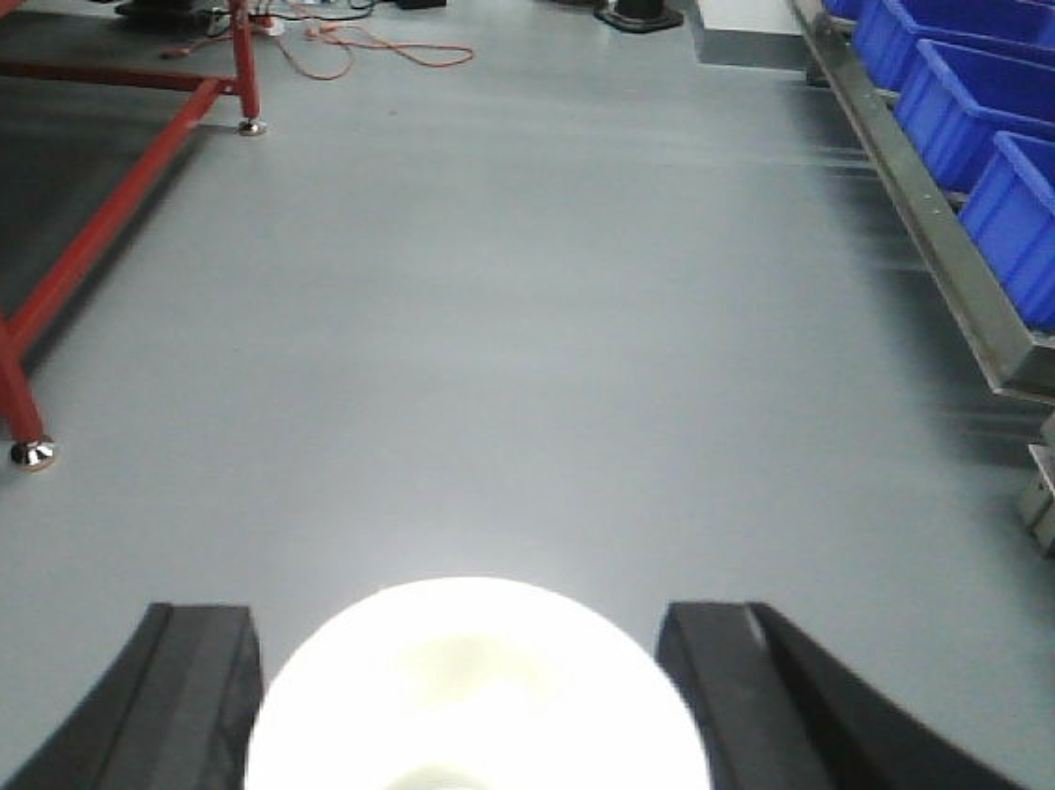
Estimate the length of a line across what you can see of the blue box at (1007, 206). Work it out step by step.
Real size: about 28.9 cm
Edges: (1007, 133), (1007, 294)
Apparent size = 294 - 133 = 161 px
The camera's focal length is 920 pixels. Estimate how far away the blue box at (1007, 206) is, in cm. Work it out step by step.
Distance from the camera = focal length * real size / apparent size = 920 * 28.9 / 161 = 165.1 cm
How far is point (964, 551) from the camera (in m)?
1.615
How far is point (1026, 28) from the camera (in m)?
2.296
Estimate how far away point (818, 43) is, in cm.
247.3
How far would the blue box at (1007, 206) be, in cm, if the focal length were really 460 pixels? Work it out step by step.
Distance from the camera = focal length * real size / apparent size = 460 * 28.9 / 161 = 82.6 cm
